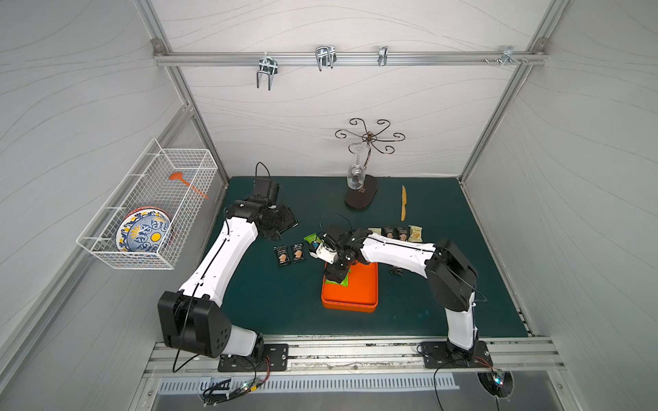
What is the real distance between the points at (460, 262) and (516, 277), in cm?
59.5
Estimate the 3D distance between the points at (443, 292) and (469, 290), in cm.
6.3
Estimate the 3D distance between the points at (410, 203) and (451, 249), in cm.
63.2
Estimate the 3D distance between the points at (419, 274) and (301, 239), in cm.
57.2
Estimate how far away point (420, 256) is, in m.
0.535
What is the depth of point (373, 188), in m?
1.177
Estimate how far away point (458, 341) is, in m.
0.634
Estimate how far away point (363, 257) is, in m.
0.644
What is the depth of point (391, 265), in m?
0.593
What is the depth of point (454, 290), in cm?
49.0
